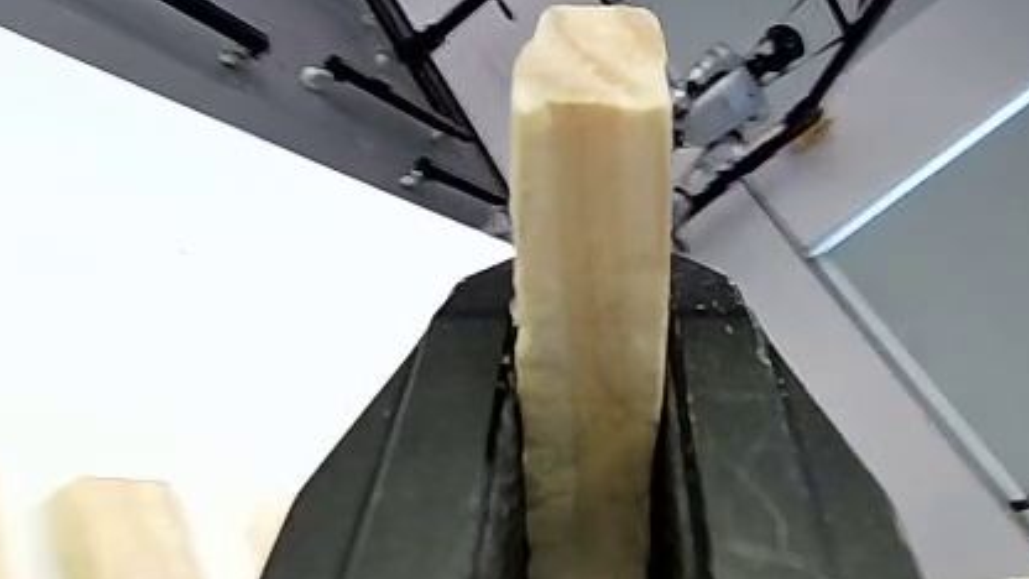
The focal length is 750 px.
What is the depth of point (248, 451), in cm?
34.0
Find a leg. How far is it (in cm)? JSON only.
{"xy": [587, 107], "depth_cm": 5.8}
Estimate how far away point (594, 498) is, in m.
0.068
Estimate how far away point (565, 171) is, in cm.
6.0
